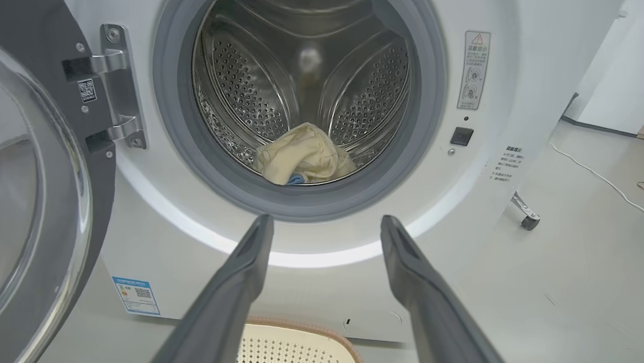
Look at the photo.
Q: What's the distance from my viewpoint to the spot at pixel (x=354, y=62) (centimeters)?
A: approximately 63.1 cm
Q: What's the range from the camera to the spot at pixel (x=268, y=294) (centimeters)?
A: approximately 48.6 cm
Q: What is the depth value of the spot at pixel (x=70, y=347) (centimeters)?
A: approximately 49.3 cm
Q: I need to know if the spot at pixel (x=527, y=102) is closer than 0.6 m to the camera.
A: yes
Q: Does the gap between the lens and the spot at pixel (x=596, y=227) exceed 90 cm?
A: yes
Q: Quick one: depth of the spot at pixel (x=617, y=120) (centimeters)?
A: approximately 303.5 cm
